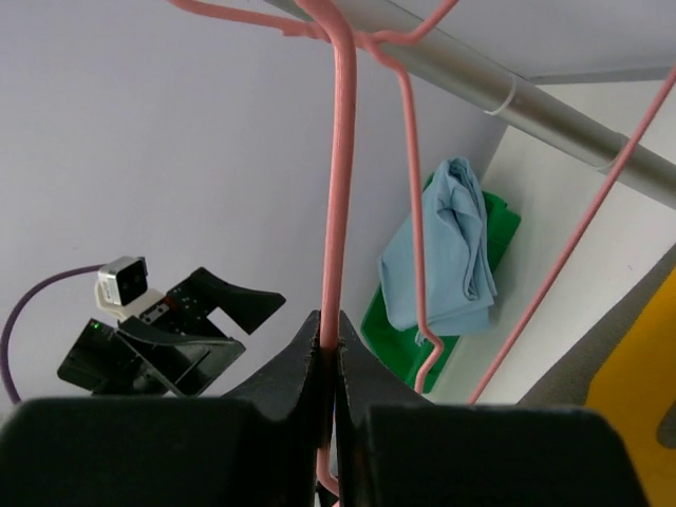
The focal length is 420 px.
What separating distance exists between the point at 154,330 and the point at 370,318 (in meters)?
0.56

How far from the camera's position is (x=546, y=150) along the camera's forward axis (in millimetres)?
637

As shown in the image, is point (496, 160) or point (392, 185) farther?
point (392, 185)

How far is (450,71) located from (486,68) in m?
0.02

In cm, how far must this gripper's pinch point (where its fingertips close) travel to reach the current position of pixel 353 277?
72.6

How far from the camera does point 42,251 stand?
717 millimetres

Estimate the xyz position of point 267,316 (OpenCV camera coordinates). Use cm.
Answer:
(-7.9, 6.7, 46.8)

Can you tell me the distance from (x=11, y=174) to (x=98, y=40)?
0.26m

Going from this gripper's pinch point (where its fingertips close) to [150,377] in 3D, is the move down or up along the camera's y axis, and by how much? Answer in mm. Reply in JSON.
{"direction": "down", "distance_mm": 115}

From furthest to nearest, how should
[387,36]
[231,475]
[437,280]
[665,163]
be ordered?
[437,280] → [665,163] → [387,36] → [231,475]

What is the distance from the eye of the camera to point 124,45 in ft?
2.09

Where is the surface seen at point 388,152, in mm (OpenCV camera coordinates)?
(96, -200, 794)

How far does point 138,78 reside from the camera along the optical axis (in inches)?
25.85

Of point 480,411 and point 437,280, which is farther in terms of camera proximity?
point 437,280

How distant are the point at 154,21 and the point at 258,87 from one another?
180 millimetres

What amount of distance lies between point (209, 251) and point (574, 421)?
79.6cm

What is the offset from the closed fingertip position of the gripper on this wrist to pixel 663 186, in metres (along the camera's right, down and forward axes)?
(0.206, -0.064, 0.104)

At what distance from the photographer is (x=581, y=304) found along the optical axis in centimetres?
50.5

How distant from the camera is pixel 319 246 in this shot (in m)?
0.83

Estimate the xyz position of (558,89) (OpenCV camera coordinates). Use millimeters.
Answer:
(352, -268, 654)

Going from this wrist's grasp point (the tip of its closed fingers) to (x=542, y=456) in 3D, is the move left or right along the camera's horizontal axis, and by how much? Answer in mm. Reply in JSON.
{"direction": "right", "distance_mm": 19}

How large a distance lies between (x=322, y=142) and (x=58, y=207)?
0.47 meters

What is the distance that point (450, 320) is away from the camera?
61.7 cm

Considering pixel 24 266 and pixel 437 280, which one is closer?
pixel 437 280

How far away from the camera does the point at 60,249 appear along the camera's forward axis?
0.72 m

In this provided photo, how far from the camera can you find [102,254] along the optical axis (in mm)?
742

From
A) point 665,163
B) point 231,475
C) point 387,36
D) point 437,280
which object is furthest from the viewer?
point 437,280
